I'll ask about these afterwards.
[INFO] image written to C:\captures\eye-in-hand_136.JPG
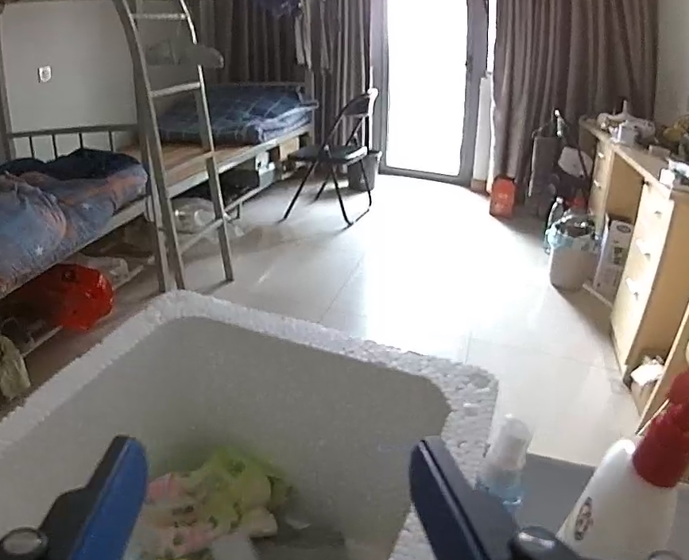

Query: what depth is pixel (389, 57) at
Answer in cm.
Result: ~342.9cm.
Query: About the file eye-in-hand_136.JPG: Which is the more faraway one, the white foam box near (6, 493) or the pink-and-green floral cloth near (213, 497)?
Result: The pink-and-green floral cloth.
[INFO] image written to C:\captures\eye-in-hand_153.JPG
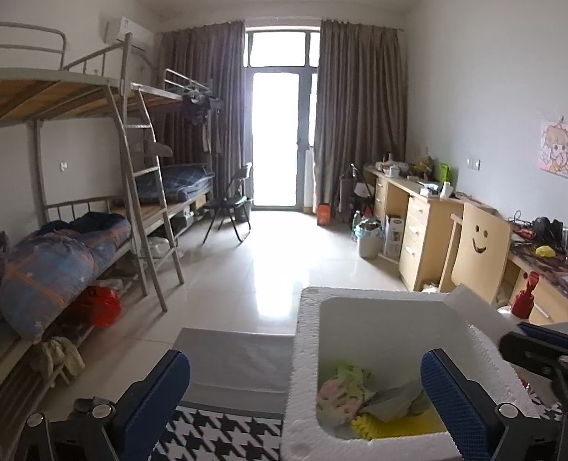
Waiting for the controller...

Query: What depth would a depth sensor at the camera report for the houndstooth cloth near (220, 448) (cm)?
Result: ~23.2cm.
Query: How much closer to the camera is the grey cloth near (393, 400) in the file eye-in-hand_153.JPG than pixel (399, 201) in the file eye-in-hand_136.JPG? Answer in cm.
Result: 307.2cm.
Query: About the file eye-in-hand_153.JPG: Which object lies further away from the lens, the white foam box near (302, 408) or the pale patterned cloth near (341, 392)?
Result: The pale patterned cloth.
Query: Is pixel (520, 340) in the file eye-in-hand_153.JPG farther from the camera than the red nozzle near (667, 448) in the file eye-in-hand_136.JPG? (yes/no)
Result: No.
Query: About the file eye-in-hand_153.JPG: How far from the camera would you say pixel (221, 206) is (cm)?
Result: ~291.5cm.
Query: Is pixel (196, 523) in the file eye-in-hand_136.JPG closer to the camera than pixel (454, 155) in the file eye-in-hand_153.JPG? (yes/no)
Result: Yes.
